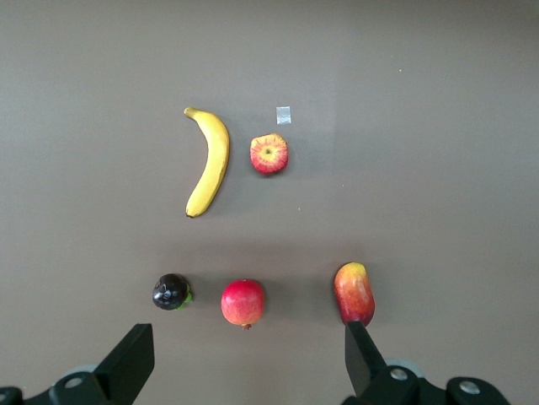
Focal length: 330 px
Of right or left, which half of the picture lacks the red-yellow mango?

left

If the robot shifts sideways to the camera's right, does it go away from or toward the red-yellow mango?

toward

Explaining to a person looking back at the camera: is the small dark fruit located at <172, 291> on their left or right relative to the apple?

right

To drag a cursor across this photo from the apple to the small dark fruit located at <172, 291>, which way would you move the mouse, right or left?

left

